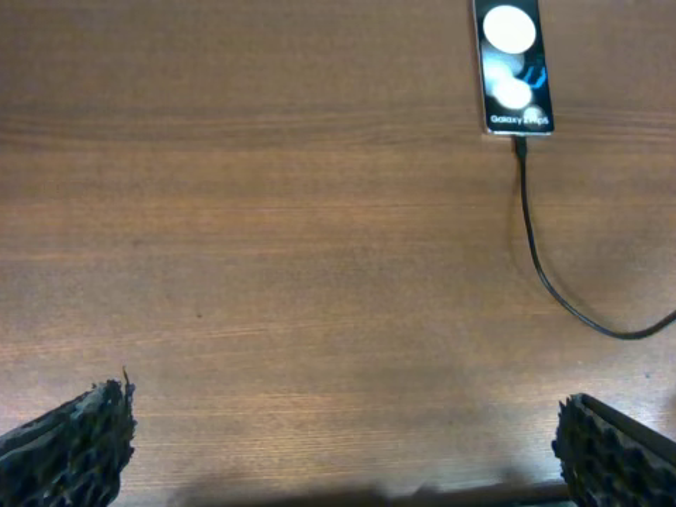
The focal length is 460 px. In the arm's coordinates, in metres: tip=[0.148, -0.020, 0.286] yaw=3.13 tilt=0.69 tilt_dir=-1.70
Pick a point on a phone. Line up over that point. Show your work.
Phone: at (517, 111)
Where the gripper would land: (317, 375)
Offset right in the picture: about 0.190 m
Offset up in the picture: about 0.255 m
Picture right, in the arm's axes = (cos(yaw), sin(yaw)) = (cos(3.13), sin(3.13)) = (-1.000, 0.012)
Picture up, in the arm's axes = (-sin(yaw), cos(yaw)) = (-0.012, -1.000)
Move = offset right * picture right + offset up * picture up = 0.190 * (-1.000, 0.012) + 0.255 * (-0.012, -1.000) = (-0.193, -0.253) m
New position = tip + move = (0.148, -0.020) + (-0.193, -0.253) = (-0.045, -0.273) m
Distance to move = sqrt((-0.193)^2 + (-0.253)^2) = 0.318 m
Lined up already (within 0.02 m)? 0.318 >= 0.02, so no
